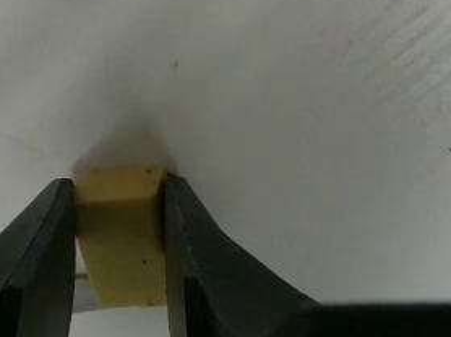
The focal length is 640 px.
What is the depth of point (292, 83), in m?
0.136
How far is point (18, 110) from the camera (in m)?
0.150
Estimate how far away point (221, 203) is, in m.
0.154
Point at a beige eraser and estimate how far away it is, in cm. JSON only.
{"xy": [117, 198], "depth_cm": 14.1}
